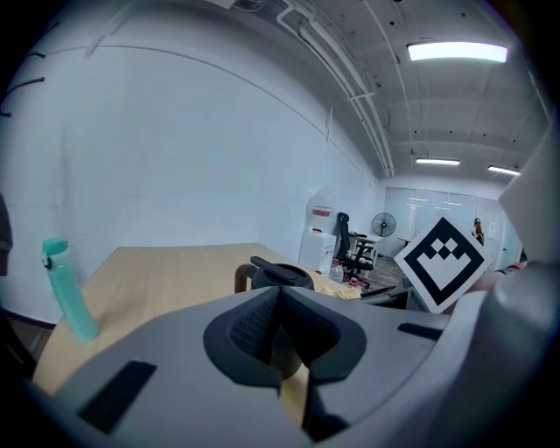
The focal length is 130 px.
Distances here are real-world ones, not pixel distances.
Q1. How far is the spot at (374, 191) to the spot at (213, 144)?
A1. 14.8 ft

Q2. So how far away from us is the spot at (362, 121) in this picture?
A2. 5.9 ft

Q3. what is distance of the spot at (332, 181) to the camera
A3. 6.2 ft

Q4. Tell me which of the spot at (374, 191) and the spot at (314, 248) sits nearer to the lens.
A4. The spot at (314, 248)

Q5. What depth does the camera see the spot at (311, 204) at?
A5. 5.2 ft

